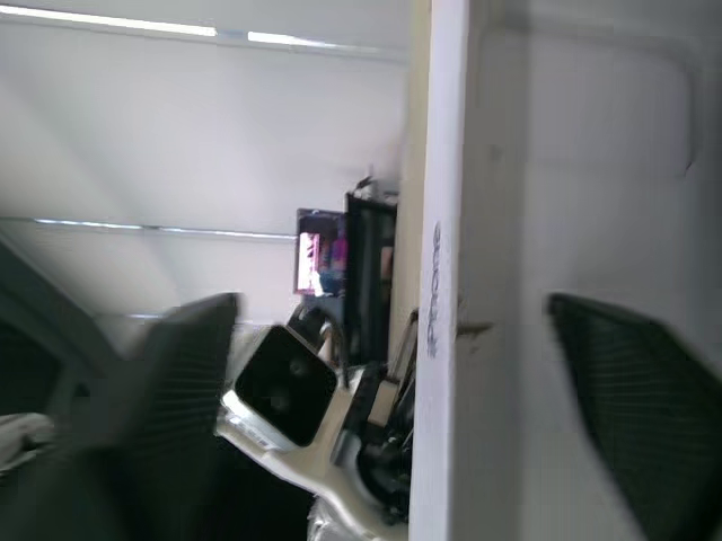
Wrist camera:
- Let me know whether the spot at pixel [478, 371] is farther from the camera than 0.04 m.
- yep
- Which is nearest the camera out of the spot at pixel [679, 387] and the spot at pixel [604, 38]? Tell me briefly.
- The spot at pixel [679, 387], I think.
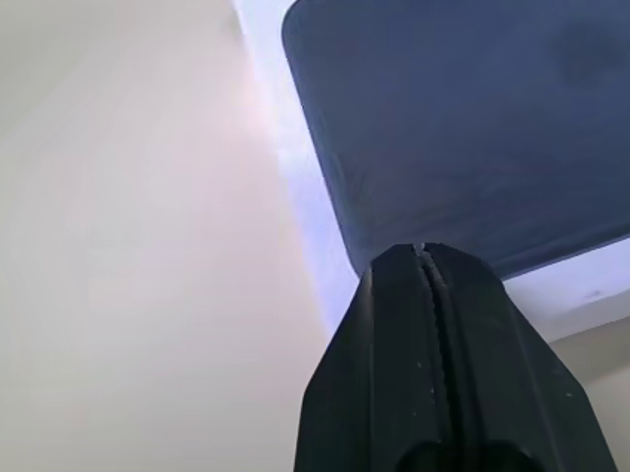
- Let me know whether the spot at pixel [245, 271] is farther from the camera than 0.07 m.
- yep
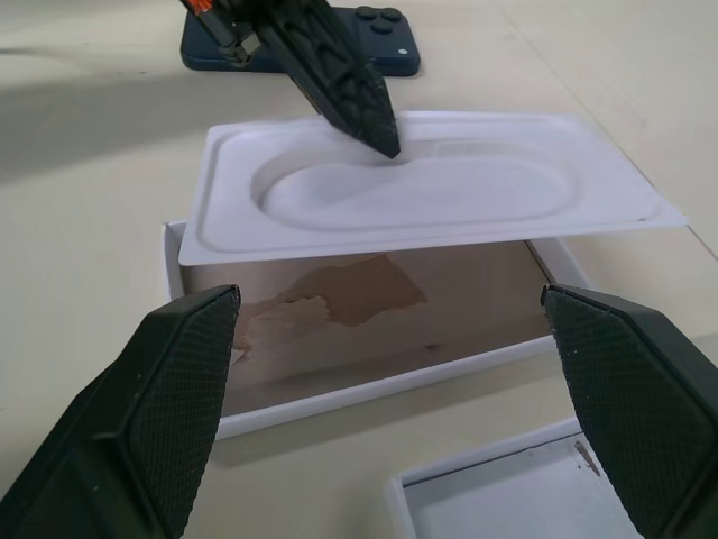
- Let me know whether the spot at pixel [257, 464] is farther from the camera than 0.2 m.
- nope
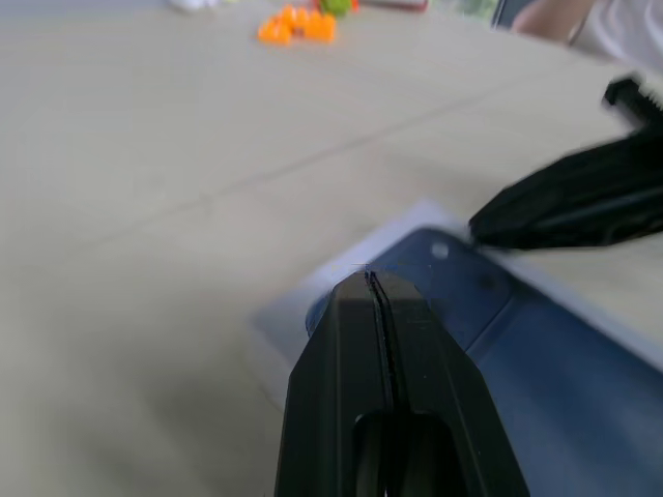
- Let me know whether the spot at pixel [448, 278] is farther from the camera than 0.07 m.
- yep
